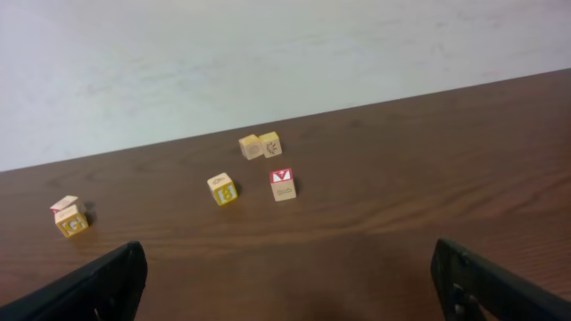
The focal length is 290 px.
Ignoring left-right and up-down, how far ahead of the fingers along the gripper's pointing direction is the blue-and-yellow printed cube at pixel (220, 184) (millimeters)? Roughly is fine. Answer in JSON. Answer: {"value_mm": 273}
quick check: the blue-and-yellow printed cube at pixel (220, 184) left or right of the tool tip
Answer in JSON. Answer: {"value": "left"}
